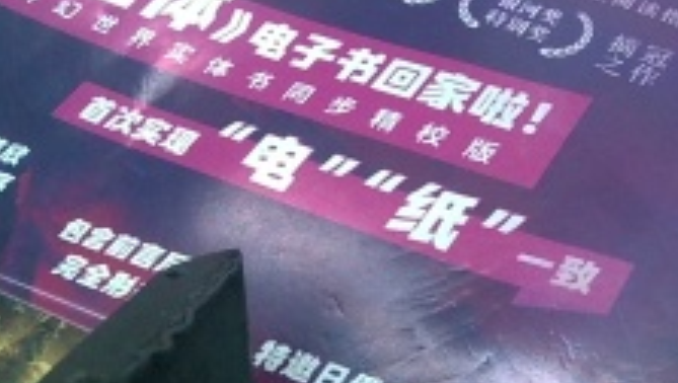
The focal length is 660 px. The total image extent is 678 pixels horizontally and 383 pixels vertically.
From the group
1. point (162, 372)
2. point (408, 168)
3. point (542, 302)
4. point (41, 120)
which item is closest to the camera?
point (162, 372)

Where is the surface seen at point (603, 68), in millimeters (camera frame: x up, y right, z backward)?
(23, 50, -121)

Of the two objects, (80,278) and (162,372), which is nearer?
(162,372)

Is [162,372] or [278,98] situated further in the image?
[278,98]

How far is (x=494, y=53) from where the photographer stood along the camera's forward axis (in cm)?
12.8

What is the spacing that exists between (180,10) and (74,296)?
0.065m

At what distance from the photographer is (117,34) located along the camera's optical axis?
0.149 metres

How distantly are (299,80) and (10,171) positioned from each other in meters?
0.057

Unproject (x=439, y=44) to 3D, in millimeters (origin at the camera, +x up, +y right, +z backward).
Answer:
(29, 20, -132)

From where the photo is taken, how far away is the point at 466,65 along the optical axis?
12.8cm

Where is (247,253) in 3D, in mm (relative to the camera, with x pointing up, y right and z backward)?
(-11, -15, -115)

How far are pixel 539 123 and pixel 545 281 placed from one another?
32 millimetres

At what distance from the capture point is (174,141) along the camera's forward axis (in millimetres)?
132

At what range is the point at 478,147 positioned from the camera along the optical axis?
0.117 metres

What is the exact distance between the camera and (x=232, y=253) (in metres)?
0.087

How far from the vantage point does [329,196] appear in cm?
11.8

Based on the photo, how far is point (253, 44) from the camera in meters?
0.141

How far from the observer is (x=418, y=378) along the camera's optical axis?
96 millimetres

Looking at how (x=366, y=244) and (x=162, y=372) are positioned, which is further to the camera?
(x=366, y=244)

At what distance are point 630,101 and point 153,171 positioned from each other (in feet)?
0.290

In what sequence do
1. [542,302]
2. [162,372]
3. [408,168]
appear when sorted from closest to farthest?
1. [162,372]
2. [542,302]
3. [408,168]

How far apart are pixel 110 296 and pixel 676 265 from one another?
9.2 centimetres

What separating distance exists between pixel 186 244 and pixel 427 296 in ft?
0.142
